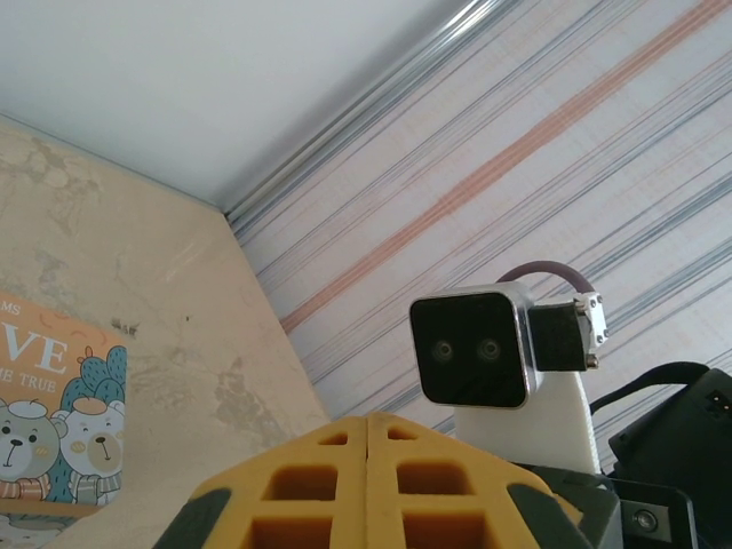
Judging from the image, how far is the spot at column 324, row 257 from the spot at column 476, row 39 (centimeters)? ~47.5 centimeters
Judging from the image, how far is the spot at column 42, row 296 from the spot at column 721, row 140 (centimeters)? ~86.7 centimeters
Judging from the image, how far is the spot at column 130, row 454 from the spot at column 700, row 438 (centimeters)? ~39.5 centimeters
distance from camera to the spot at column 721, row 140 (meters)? It's roughly 0.640 meters from the lens.
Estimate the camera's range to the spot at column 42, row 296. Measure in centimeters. About 40.0 centimeters from the camera.
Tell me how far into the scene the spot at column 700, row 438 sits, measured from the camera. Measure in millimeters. 157 millimeters or so.
